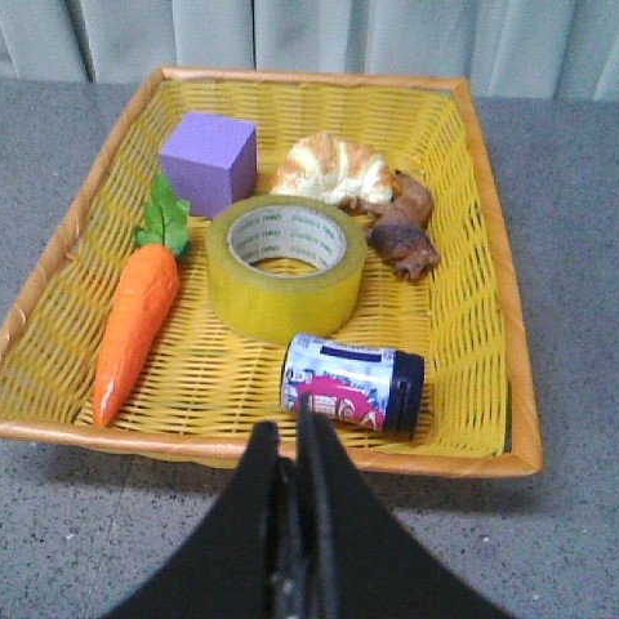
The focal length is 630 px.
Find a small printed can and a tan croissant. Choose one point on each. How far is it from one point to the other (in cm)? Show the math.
Small printed can: pixel (364, 386), depth ≈ 34.8 cm
Tan croissant: pixel (326, 168), depth ≈ 49.9 cm
Gap across the image ≈ 15.0 cm
Depth gap = 49.9 - 34.8 = 15.1 cm
Distance = √(gap across the image² + depth gap²) = √(15.0² + 15.1²) = 21.3 cm
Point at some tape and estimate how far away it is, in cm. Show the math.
Position in the image: (266, 306)
Edge pixels: (208, 270), (361, 270)
Size in pixels = 361 - 208 = 153 px
True size ≈ 10.1 cm
Distance from the camera = focal length · true size / size in pixels = 630 · 10.1 / 153 = 41.6 cm
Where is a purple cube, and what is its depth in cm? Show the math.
Position in the image: (209, 154)
Edge pixels: (207, 114), (207, 216)
Size in pixels = 216 - 114 = 102 px
True size ≈ 8.2 cm
Distance from the camera = focal length · true size / size in pixels = 630 · 8.2 / 102 = 50.6 cm
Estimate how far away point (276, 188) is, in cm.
50.5
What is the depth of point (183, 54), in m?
0.71
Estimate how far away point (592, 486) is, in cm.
36.2
